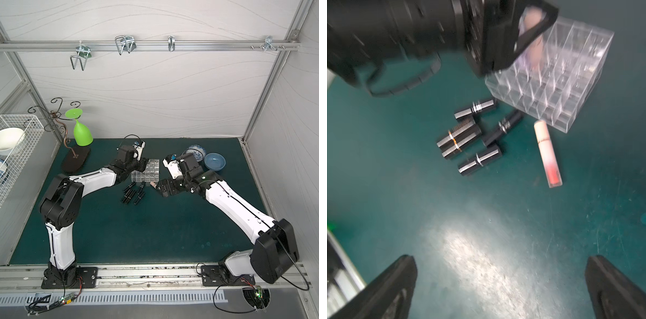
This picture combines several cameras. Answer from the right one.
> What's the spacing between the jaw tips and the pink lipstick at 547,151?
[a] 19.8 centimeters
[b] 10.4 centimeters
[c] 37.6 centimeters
[a]
